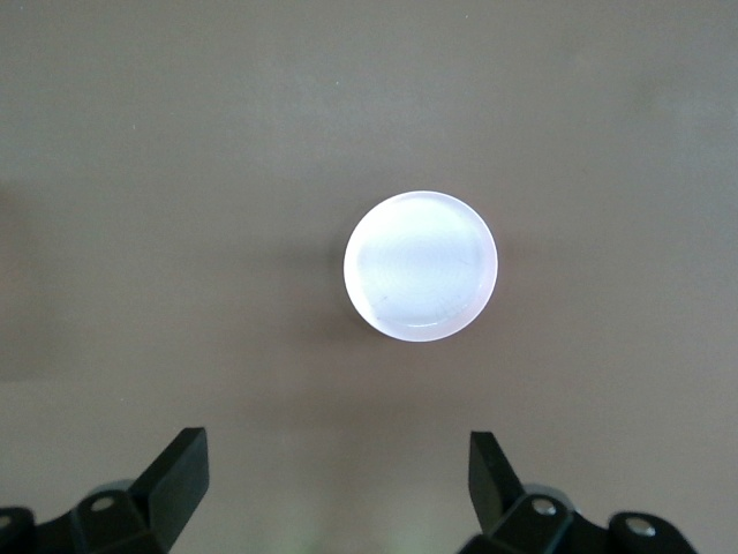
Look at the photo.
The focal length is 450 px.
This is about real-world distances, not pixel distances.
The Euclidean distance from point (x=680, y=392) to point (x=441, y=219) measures 41 centimeters.
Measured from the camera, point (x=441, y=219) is 54 centimeters away.
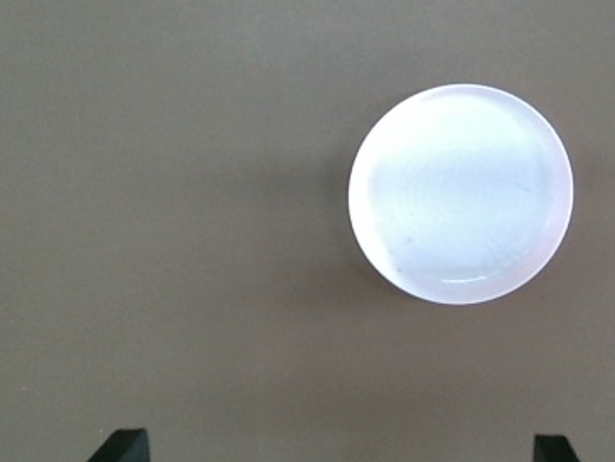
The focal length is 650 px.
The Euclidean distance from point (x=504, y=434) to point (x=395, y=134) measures 30 centimeters.
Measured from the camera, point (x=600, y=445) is 59 centimeters away.
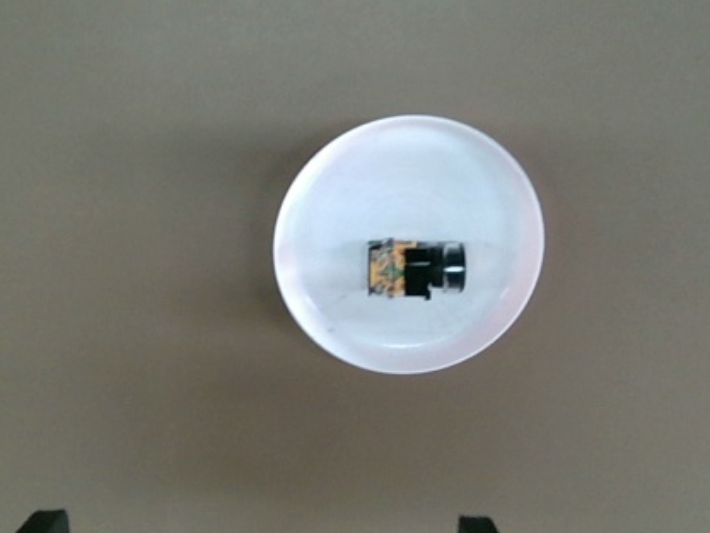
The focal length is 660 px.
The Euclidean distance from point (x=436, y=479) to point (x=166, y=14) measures 40 centimeters.
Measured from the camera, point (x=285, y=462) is 53 centimeters away.
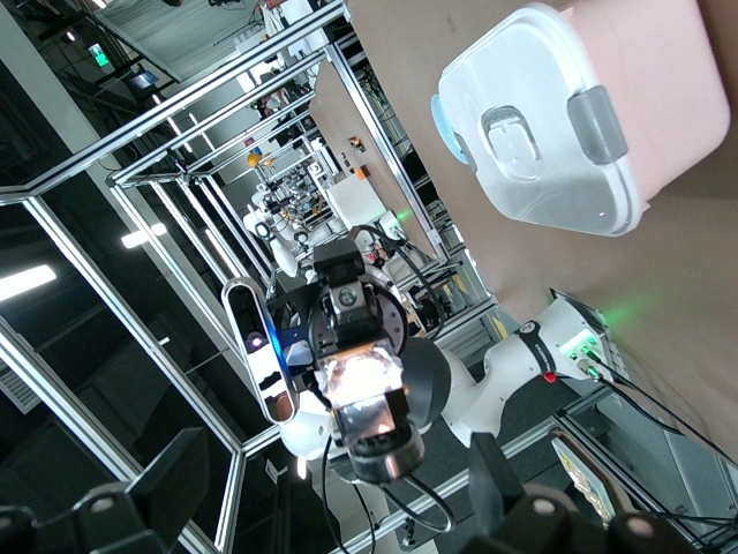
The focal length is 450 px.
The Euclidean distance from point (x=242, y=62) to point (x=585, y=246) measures 132 centimeters.
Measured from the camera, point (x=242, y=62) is 156 centimeters away.
